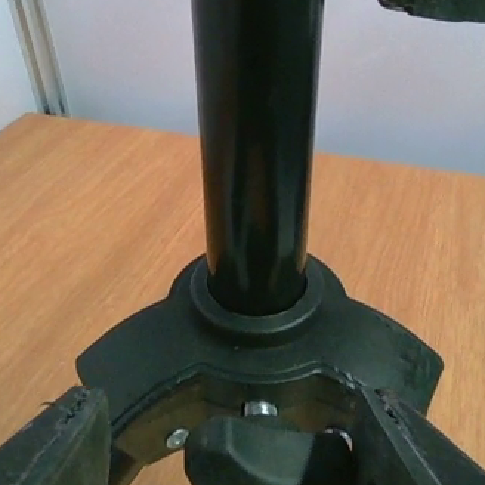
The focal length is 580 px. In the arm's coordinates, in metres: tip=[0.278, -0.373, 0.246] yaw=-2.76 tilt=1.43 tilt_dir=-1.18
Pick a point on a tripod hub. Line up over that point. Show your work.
Tripod hub: at (263, 340)
Where the gripper would land: (231, 421)
Gap right in the image ≈ 0.006 m
Gap up in the image ≈ 0.016 m
Image right, in the arm's axes = (cos(yaw), sin(yaw)) = (cos(-2.76), sin(-2.76)) = (-0.928, -0.372)
Image up, in the arm's axes = (-sin(yaw), cos(yaw)) = (0.372, -0.928)
Move = gap right × image right + gap up × image up = 0.006 × (-0.928, -0.372) + 0.016 × (0.372, -0.928) = (0.000, -0.017) m
New position = tip + move = (0.278, -0.373) + (0.000, -0.017) = (0.278, -0.390) m
Length of the move = √(0.000² + (-0.017)²) = 0.017 m
Lined up to begin with (within 0.02 m)? 0.017 < 0.02, so yes
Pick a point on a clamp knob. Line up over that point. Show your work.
Clamp knob: at (263, 478)
Where the gripper would land: (231, 421)
Gap right in the image ≈ 0.005 m
Gap up in the image ≈ -0.011 m
Image right, in the arm's axes = (cos(yaw), sin(yaw)) = (cos(-2.76), sin(-2.76)) = (-0.928, -0.372)
Image up, in the arm's axes = (-sin(yaw), cos(yaw)) = (0.372, -0.928)
Move = gap right × image right + gap up × image up = 0.005 × (-0.928, -0.372) + (-0.011) × (0.372, -0.928) = (-0.009, 0.008) m
New position = tip + move = (0.278, -0.373) + (-0.009, 0.008) = (0.269, -0.365) m
Length of the move = √((-0.009)² + 0.008²) = 0.012 m
Lined up to begin with (within 0.02 m)? 0.012 < 0.02, so yes
